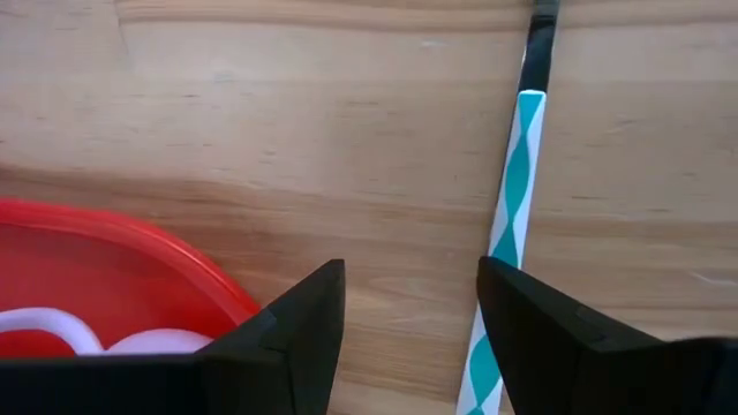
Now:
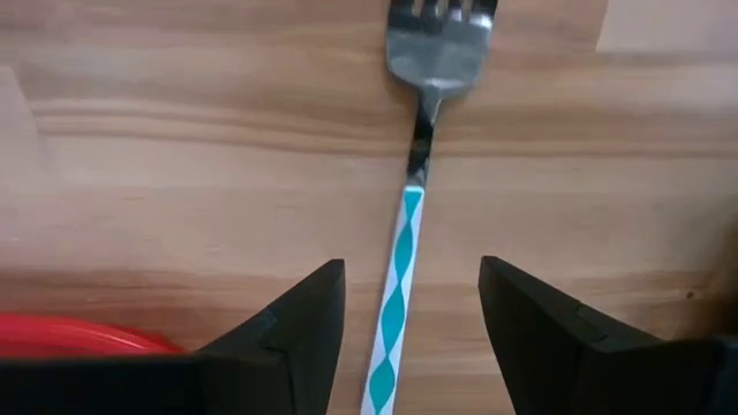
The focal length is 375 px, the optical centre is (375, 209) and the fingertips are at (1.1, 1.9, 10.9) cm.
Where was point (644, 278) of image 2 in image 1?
out of view
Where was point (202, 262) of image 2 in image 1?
[258, 171]
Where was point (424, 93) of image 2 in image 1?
out of view
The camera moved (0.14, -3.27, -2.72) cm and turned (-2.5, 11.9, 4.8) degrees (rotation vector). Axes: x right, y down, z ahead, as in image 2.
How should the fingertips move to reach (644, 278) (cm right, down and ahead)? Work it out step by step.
Match in image 1: out of view, so can't triangulate
Depth ~ 13.6 cm
Right of the camera = (x - centre x) * depth / focal length = (644 - 375) * 13.6 / 375 = 9.8 cm
Down from the camera = (y - centre y) * depth / focal length = (278 - 209) * 13.6 / 375 = 2.5 cm
From the fingertips = (right, down, depth) - fingertips = (9.8, 2.5, 13.6) - (1.1, 1.9, 10.9) = (8.7, 0.6, 2.7) cm
Between the fingers? no
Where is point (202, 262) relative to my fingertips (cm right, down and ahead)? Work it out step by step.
Match in image 1: (258, 171)
Lens distortion: small
Without the rotation = (258, 171) rotated by (2.5, -11.9, -4.8) degrees = (160, 164)
Parallax in y = 164 - 262 = -98 px
Pixels from centre = 164 - 209 = -45 px
Depth = (focal length * move down - pixels from centre * move ahead) / parallax = (375 * (-3.27) - (-45) * (-2.72)) / (-98) = (-1226.25 - 122.4) / (-98) = -1348.65 / (-98) = 13.8 cm
Right of the camera = (x - centre x) * depth / focal length = (202 - 375) * 13.8 / 375 = -6.4 cm
Down from the camera = (y - centre y) * depth / focal length = (262 - 209) * 13.8 / 375 = 2.0 cm
From the fingertips = (right, down, depth) - fingertips = (-6.4, 2.0, 13.8) - (1.1, 1.9, 10.9) = (-7.5, 0.1, 2.9) cm
Between the fingers? no
